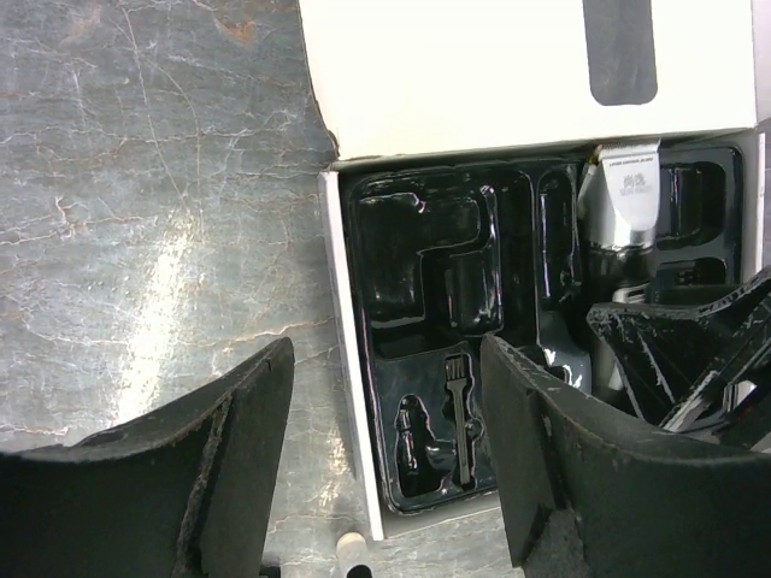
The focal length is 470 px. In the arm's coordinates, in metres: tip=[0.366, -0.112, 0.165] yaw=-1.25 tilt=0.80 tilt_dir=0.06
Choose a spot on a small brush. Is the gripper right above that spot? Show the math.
Small brush: at (458, 416)
Spot straight below the gripper: (342, 307)
Error right in the image: about 0.069 m
Error up in the image: about -0.069 m
Image right, in the arm's axes = (cos(yaw), sin(yaw)) = (cos(-1.25), sin(-1.25)) = (0.315, -0.949)
Image up, in the arm's axes = (-sin(yaw), cos(yaw)) = (0.949, 0.315)
Move = error right * image right + error up * image up = 0.069 * (0.315, -0.949) + (-0.069) * (0.949, 0.315) = (-0.044, -0.087) m
New position = tip + move = (0.366, -0.112) + (-0.044, -0.087) = (0.322, -0.199) m
Distance to move = sqrt((-0.044)^2 + (-0.087)^2) = 0.097 m
Lined up (within 0.02 m)? 0.097 >= 0.02, so no
